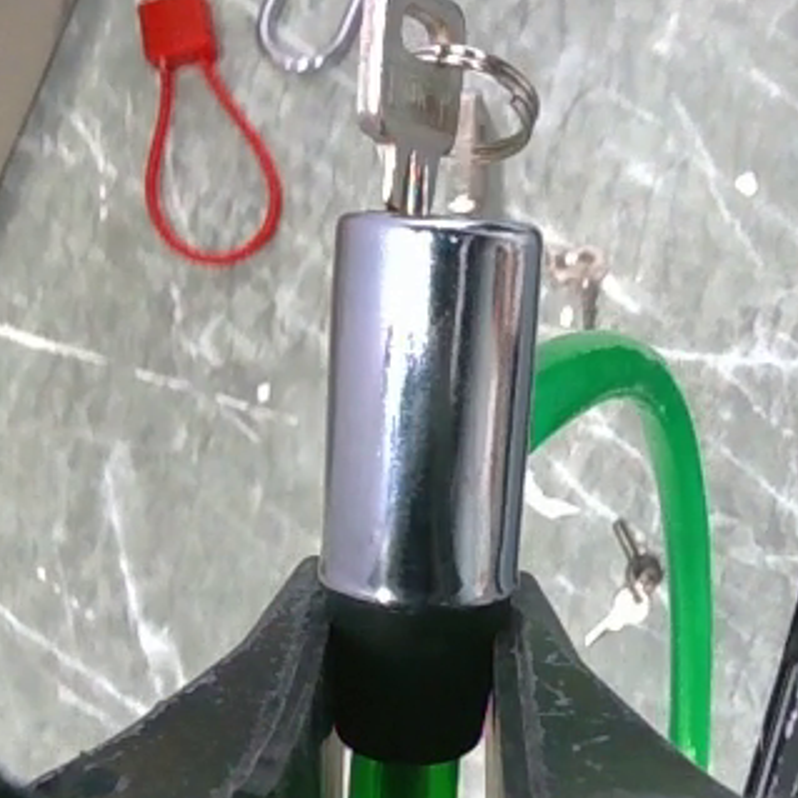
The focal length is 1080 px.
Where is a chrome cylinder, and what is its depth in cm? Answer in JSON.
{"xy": [431, 273], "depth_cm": 10.2}
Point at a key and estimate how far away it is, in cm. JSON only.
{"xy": [411, 91], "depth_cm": 10.7}
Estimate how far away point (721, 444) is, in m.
0.482
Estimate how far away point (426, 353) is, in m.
0.104
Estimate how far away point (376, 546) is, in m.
0.110
